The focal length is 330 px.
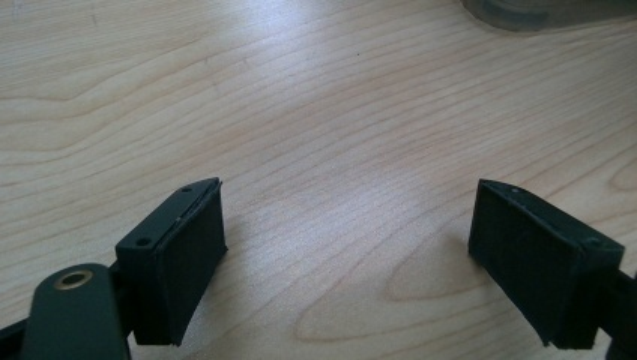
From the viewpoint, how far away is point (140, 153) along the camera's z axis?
11.8 cm

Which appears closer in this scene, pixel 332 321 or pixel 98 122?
pixel 332 321

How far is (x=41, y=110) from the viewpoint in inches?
5.06

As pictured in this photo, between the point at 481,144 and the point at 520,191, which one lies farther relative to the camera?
the point at 481,144

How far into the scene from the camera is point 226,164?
0.116 meters

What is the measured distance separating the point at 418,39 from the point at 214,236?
12.5cm

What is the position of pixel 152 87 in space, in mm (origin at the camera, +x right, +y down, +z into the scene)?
(-68, -38, 134)

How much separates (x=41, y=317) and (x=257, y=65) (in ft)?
0.377

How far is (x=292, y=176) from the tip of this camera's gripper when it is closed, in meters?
0.021

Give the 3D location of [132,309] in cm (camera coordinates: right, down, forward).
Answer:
(-3.6, 2.5, 6.3)

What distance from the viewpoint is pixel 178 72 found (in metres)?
0.138

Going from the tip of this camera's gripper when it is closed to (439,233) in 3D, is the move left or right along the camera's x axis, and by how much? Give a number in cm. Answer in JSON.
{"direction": "right", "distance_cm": 2.8}

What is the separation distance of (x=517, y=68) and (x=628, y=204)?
67 millimetres

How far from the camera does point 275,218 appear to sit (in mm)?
106

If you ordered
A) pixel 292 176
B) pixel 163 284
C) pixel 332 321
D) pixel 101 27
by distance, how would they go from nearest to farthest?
1. pixel 163 284
2. pixel 332 321
3. pixel 292 176
4. pixel 101 27

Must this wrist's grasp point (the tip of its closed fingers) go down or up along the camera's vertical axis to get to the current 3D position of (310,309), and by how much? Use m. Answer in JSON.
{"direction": "down", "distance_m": 0.031}

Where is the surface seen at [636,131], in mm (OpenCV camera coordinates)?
(121, -18, 122)

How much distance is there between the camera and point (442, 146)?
0.119 m

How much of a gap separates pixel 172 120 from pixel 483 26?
145mm

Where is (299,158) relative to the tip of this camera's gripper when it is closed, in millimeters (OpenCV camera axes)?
(-17, -14, 5)

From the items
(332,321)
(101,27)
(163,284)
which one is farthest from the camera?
(101,27)

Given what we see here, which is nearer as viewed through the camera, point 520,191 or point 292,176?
point 520,191

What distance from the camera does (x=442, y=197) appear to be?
4.30 inches

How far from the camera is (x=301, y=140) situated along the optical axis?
0.121 m

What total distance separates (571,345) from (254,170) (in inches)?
3.75

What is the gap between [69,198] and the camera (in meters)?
0.110

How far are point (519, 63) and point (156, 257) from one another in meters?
0.156
